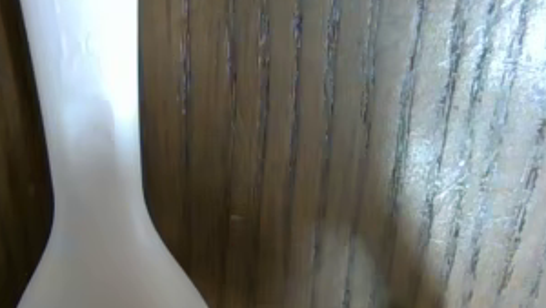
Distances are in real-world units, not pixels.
Prompt: Next, the distance between pixel (459, 192) and pixel (15, 92). No need to be exact. Say it as you would aloud.
Response: Sixty-seven millimetres

Prompt: need distance pixel (6, 148) to pixel (545, 101)
No need to be exact. Say it as you would aloud.
Response: Seventy-eight millimetres

Prompt: Depth reading at pixel (545, 101)? No need to be exact. Say it as you would aloud.
Response: Ninety-three millimetres

Prompt: Pixel (284, 139): more than 30 millimetres from the lens or not? Return a boolean.
Response: True

Prompt: Where along the depth axis is pixel (15, 92), counting from the camera? No need to be exact. Say it as you would aloud.
Response: Seventy-six millimetres

Prompt: What's the z-distance of pixel (459, 192) from the camera? No need to be exact. Say it as you would aloud.
Response: Ninety-five millimetres

Prompt: Quick one: depth of pixel (339, 11)? No need to be exact. Say it as you would aloud.
Response: Eighty-two millimetres

